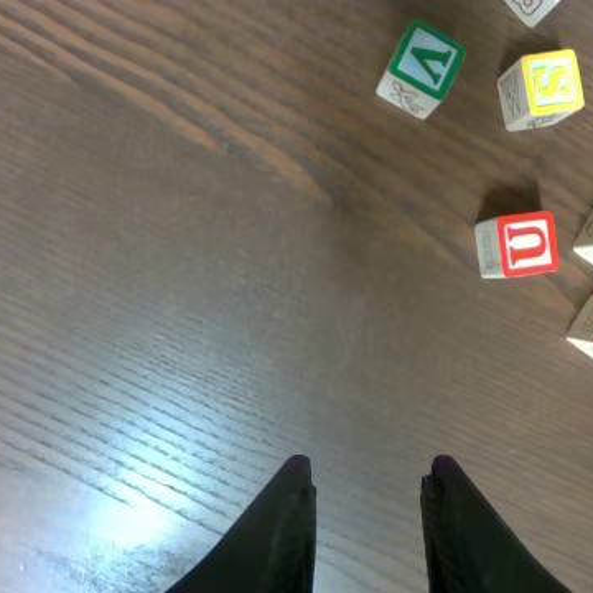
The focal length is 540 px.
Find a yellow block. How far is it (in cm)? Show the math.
Location: (552, 68)
Edges: (549, 53), (557, 112)
Apparent span = sqrt((557 - 549)^2 + (112 - 53)^2) = 60 px
Actual span: about 2.9 cm
Distance = focal length * actual span / apparent span = 540 * 2.9 / 60 = 26.1 cm
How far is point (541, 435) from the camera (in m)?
0.30
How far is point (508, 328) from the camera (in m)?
0.30
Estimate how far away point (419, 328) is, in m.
0.29
